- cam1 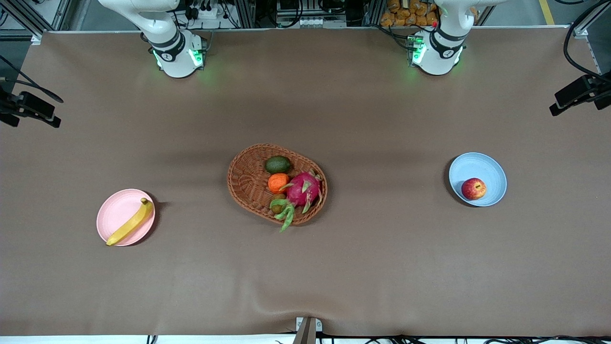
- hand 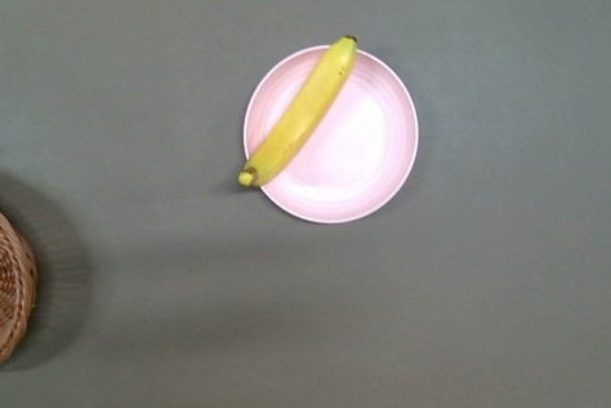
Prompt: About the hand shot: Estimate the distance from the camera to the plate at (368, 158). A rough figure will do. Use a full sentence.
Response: The estimated depth of the plate at (368, 158) from the camera is 578 millimetres.

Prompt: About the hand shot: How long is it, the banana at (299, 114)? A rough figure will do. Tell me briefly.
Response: At its longest, the banana at (299, 114) measures roughly 191 millimetres.

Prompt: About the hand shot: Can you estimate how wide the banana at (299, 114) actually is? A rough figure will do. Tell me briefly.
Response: Edge to edge, the banana at (299, 114) spans 37 millimetres.

